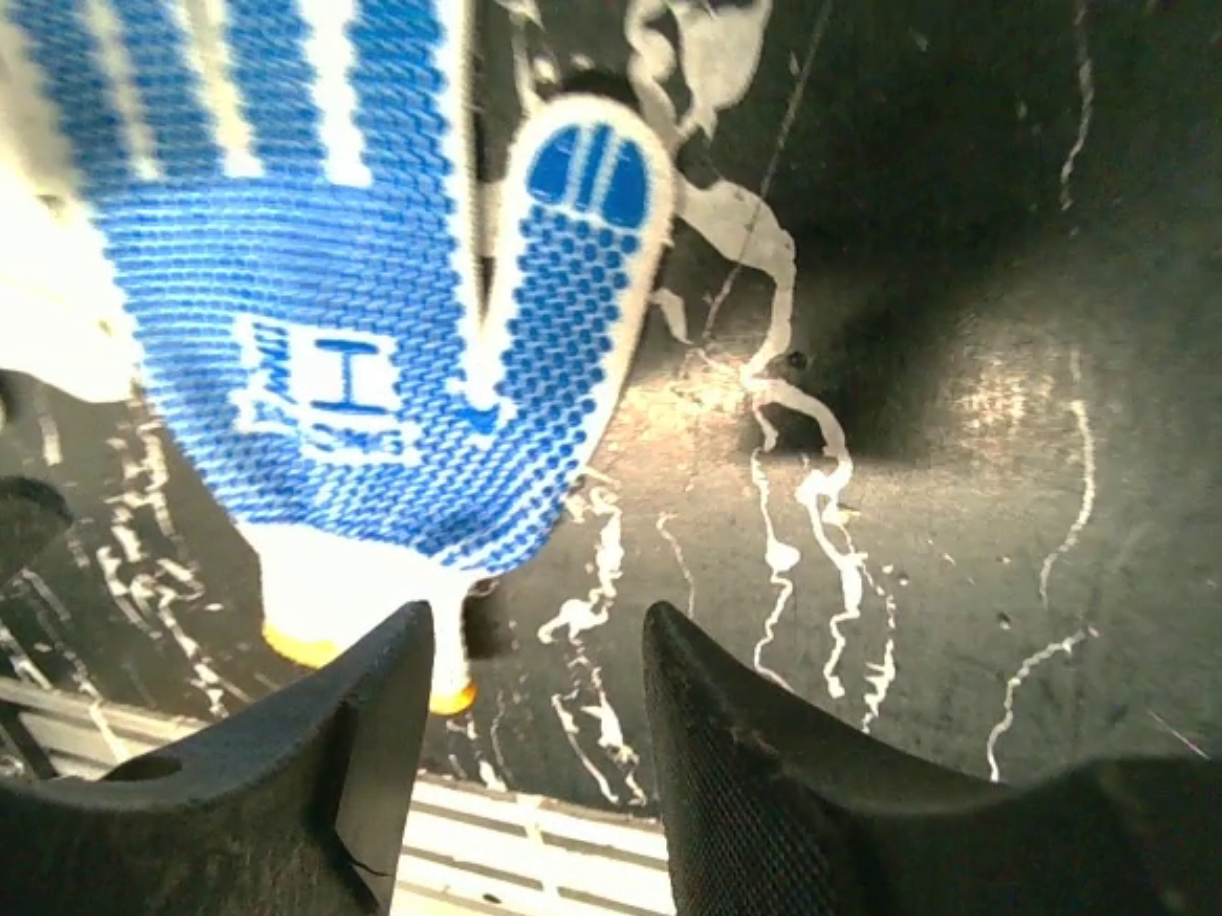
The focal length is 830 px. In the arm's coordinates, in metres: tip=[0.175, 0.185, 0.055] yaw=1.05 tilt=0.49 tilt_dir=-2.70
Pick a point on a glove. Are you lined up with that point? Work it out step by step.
Glove: pixel (269, 158)
Spot straight below the gripper: (625, 494)
Gap right in the image ≈ -0.078 m
Gap up in the image ≈ 0.066 m
Image right, in the arm's axes = (cos(yaw), sin(yaw)) = (cos(1.05), sin(1.05)) = (0.498, 0.867)
Image up, in the arm's axes = (-sin(yaw), cos(yaw)) = (-0.867, 0.498)
Move = gap right × image right + gap up × image up = -0.078 × (0.498, 0.867) + 0.066 × (-0.867, 0.498) = (-0.096, -0.035) m
New position = tip + move = (0.175, 0.185) + (-0.096, -0.035) = (0.079, 0.150) m
Length of the move = √((-0.096)² + (-0.035)²) = 0.102 m
Lined up (within 0.02 m)? 0.102 ≥ 0.02, so no
